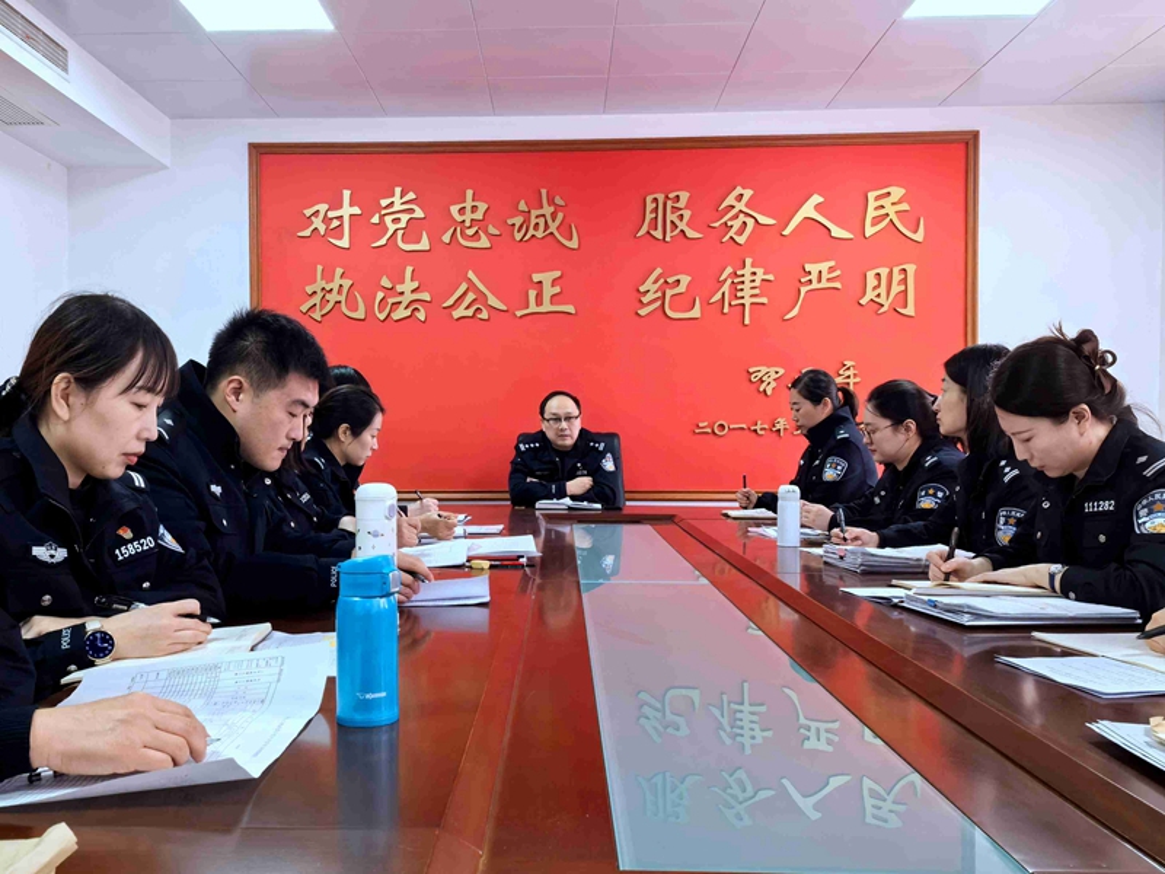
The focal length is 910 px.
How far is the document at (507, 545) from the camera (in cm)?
238.0
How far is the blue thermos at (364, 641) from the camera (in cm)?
97.0
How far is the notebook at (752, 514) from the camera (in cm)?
368.0
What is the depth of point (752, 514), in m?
3.669
